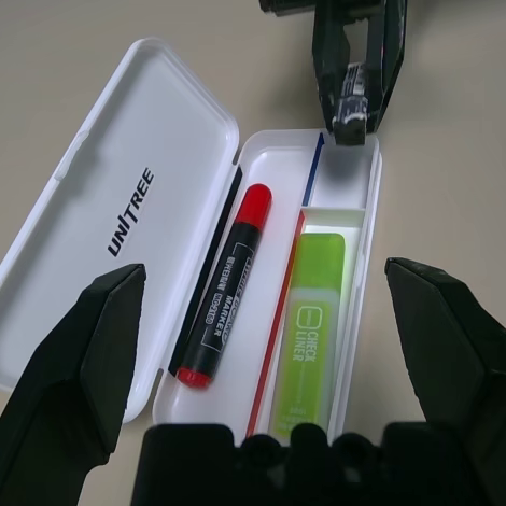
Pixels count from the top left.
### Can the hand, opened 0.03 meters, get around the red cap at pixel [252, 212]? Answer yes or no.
Yes.

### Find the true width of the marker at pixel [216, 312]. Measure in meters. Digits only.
0.018

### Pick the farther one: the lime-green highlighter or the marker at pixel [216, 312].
marker

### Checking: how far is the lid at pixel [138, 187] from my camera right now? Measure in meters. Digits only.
0.225

